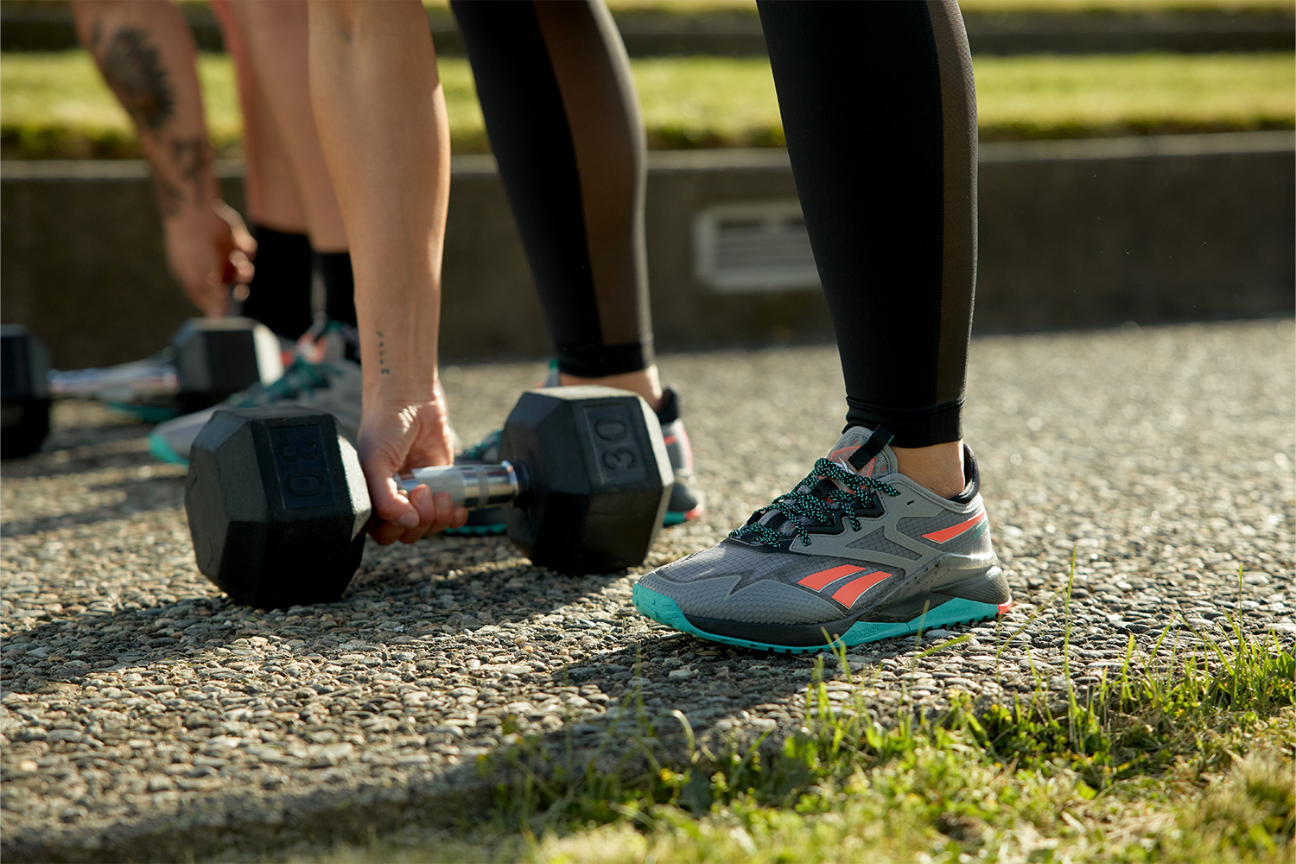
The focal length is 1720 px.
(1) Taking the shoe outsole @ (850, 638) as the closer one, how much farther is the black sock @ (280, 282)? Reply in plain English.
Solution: The depth offset of the black sock @ (280, 282) relative to the shoe outsole @ (850, 638) is 0.92 m.
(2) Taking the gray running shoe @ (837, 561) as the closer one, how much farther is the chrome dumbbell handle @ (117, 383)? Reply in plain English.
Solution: The depth offset of the chrome dumbbell handle @ (117, 383) relative to the gray running shoe @ (837, 561) is 0.84 m.
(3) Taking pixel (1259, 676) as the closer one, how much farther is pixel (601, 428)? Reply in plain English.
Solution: The depth offset of pixel (601, 428) relative to pixel (1259, 676) is 0.21 m.
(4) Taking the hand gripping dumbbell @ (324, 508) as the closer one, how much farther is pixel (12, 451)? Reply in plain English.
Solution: The depth offset of pixel (12, 451) relative to the hand gripping dumbbell @ (324, 508) is 0.62 m.
